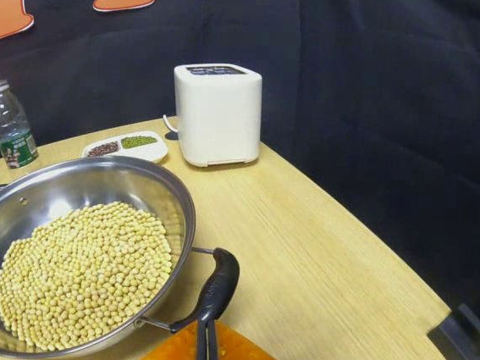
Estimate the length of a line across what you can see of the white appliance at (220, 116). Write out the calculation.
Actual size ≈ 12.8 cm
Edge pixels: (176, 116), (261, 116)
Size in pixels = 261 − 176 = 85 px
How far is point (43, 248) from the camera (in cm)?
26.5
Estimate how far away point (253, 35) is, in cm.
67.4
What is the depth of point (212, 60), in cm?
70.2
